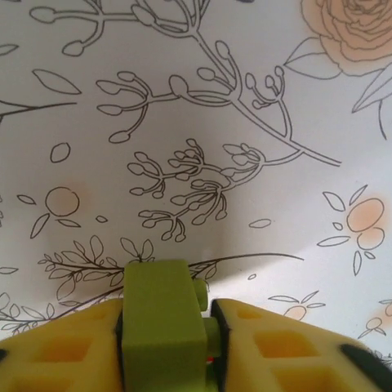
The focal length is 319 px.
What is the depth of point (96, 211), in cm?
9.0
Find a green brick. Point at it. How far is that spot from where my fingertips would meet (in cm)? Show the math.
Where the fingertips would meet: pixel (172, 312), depth ≈ 9.4 cm
Green brick: pixel (159, 314), depth ≈ 7.9 cm
Forward = object depth − fingertip depth = 7.9 − 9.4 = -1.5 cm
Right of the fingertips ≈ -0.3 cm
Down from the fingertips ≈ -0.5 cm
Straight-line distance = √(forward² + right² + down²) = √((-1.5)² + (-0.3)² + (-0.5)²) = 1.6 cm
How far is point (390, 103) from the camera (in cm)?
8.9
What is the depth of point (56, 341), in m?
0.070
